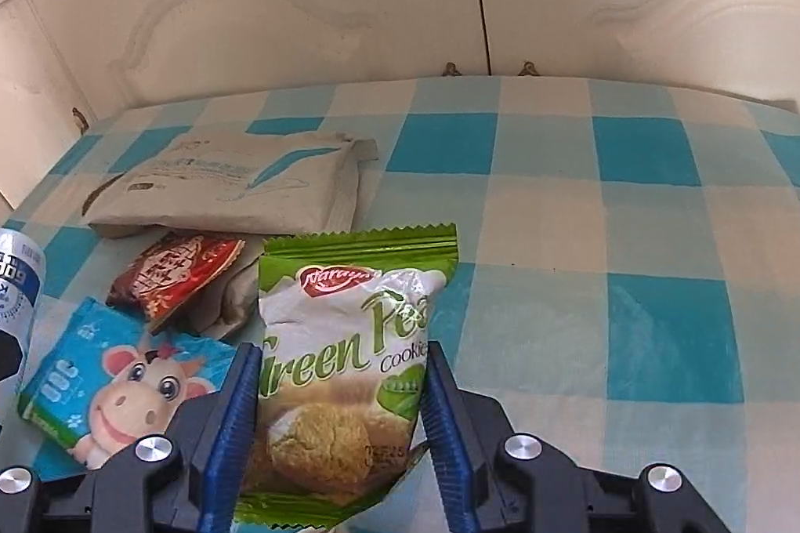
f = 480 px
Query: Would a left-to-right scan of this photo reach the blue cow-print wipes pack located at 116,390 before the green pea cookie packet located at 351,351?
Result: Yes
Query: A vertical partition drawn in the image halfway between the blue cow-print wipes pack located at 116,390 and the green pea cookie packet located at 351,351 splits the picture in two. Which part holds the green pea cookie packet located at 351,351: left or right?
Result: Right
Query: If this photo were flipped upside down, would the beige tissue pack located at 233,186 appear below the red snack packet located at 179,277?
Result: Yes
